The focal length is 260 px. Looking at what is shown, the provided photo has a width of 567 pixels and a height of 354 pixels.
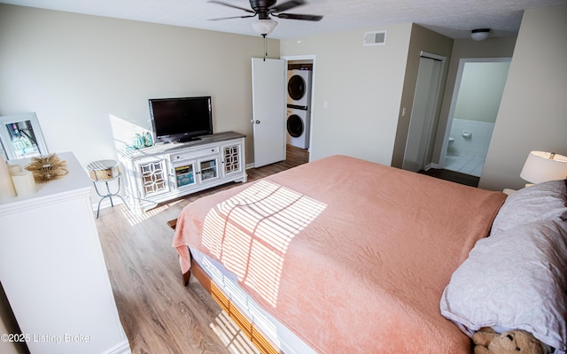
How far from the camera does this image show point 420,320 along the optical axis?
105cm

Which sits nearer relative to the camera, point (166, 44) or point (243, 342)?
point (243, 342)

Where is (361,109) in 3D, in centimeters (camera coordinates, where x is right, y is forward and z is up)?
(115, 391, 100)

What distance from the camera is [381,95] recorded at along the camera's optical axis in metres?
3.63

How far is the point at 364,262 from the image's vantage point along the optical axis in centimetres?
134

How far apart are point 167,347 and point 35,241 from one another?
102 cm

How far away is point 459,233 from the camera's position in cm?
163

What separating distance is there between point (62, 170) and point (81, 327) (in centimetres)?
87

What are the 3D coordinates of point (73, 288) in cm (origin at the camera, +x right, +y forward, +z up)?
(-110, 139, -59)

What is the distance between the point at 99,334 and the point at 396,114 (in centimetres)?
371

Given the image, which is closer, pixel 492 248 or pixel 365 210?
pixel 492 248

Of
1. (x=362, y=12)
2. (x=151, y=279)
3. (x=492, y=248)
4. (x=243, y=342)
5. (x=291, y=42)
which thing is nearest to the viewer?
(x=492, y=248)

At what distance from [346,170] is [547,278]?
1.78m

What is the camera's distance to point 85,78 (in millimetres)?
2965

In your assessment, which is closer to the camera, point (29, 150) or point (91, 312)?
point (91, 312)

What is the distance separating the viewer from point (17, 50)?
2.56 metres

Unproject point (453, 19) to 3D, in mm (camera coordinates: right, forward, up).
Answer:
(1864, 2904, 1737)

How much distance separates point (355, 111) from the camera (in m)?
3.98

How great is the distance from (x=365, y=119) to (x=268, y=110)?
5.69 feet

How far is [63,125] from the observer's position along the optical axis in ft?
9.62

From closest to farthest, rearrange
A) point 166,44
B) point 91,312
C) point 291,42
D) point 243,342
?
point 91,312, point 243,342, point 166,44, point 291,42

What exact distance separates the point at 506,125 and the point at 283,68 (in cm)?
336

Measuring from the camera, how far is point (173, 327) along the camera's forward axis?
184 centimetres
